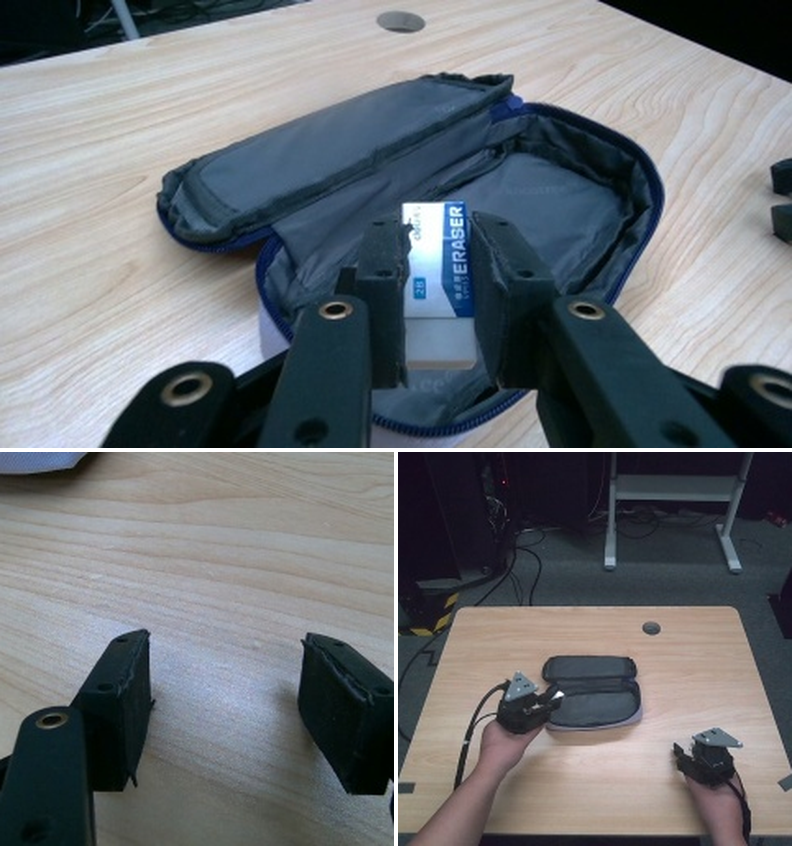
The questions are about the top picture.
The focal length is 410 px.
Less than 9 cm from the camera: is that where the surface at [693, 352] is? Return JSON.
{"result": false}

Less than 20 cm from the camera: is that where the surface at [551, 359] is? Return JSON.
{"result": true}

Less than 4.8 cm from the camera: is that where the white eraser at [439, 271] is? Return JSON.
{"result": false}

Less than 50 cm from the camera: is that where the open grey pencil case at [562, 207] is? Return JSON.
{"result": true}

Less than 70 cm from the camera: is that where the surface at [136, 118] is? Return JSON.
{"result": true}

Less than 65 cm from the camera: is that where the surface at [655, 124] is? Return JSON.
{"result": true}

